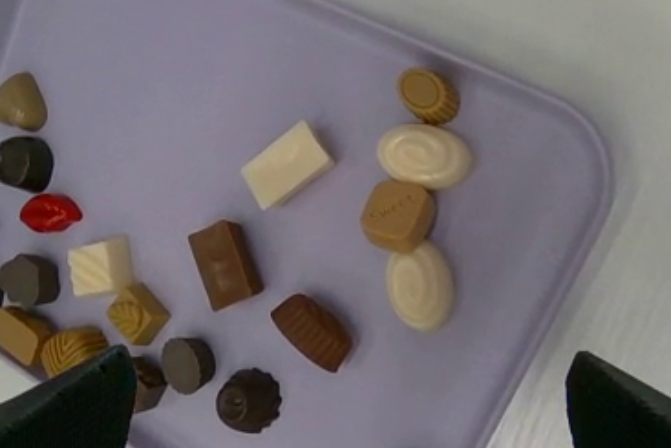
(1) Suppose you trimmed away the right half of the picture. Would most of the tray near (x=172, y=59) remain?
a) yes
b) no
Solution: a
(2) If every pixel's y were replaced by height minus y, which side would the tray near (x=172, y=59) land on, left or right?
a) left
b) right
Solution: a
